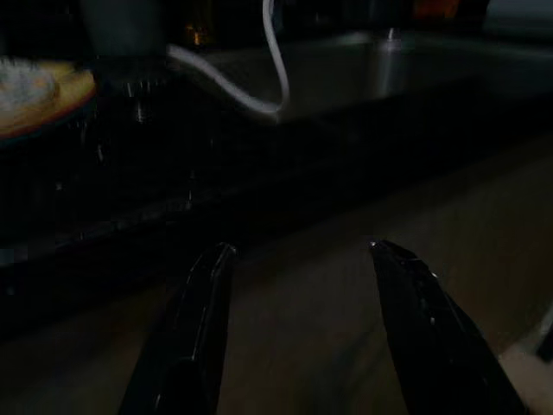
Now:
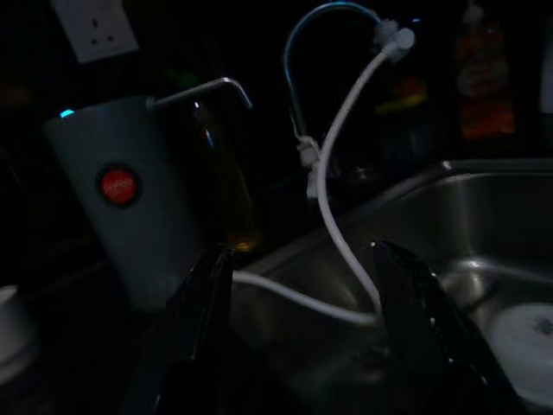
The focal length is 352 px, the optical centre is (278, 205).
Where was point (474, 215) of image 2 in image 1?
[396, 80]
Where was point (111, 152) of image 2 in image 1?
out of view
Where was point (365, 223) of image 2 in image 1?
[305, 55]
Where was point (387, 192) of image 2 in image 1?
[332, 38]
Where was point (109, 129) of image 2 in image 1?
out of view
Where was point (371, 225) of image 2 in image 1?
[310, 59]
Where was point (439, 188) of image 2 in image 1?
[376, 49]
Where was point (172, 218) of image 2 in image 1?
out of view
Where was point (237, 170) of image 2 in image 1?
out of view
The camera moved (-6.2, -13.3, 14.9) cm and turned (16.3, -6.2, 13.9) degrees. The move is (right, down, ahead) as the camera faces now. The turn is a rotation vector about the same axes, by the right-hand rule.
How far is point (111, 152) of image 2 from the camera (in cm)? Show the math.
Same point in image 1: out of view, so can't triangulate
Depth by eye ≈ 36.2 cm
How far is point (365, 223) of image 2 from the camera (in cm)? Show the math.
Same point in image 1: (305, 55)
Lens distortion: small
With the camera's turn undone = (305, 55) rotated by (-16.3, 6.2, -13.9) degrees = (317, 155)
Parallax in y = 155 − 223 = -68 px
Pixels from centre = 155 − 205 = -50 px
Depth = (focal length × move down − pixels from centre × move ahead) / parallax = (352 × (-13.3) − (-50) × 14.9) / (-68) = (-4681.6 − (-745)) / (-68) = -3936.6 / (-68) = 57.9 cm
